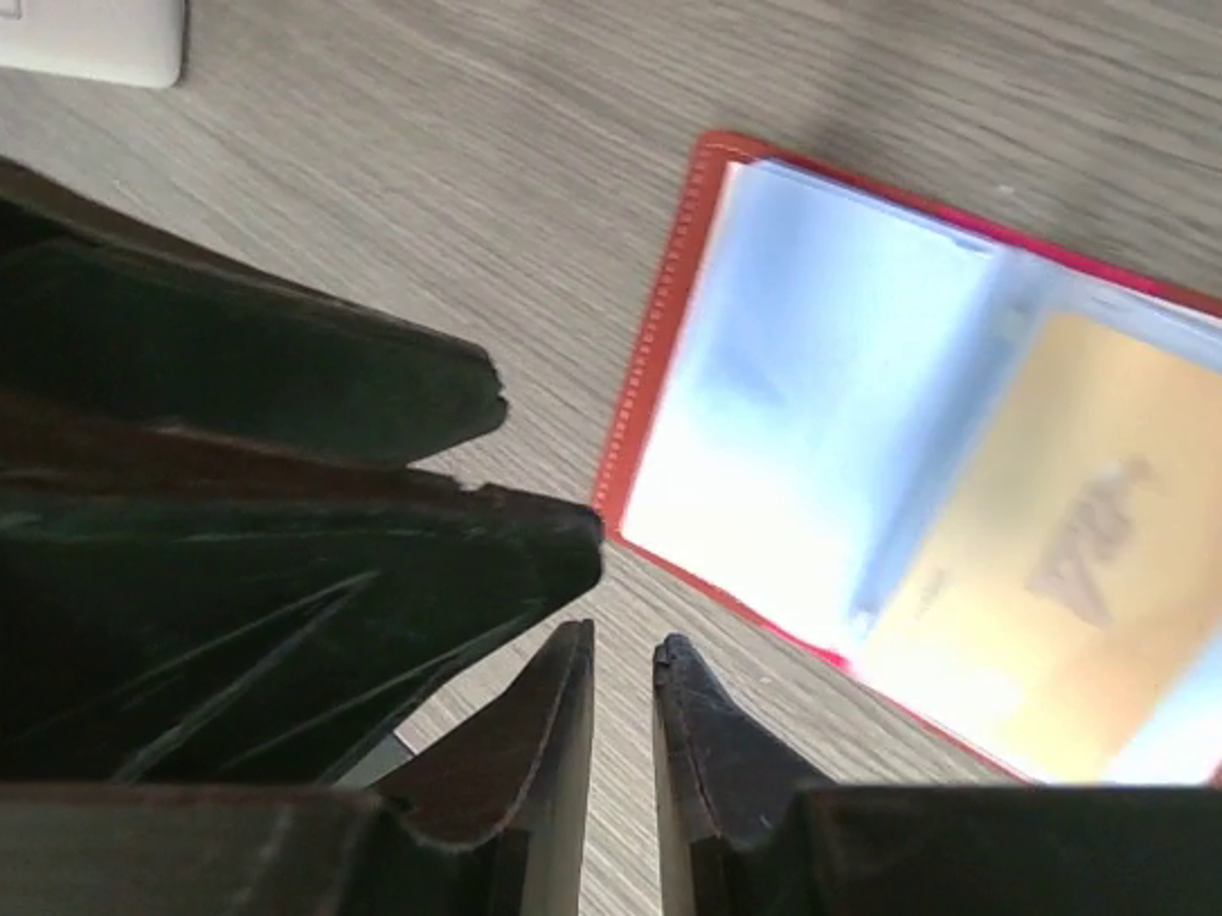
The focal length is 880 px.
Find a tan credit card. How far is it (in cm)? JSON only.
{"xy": [1135, 485], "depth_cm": 16.1}
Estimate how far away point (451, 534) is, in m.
0.112
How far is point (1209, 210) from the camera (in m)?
0.151
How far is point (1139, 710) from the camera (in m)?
0.170
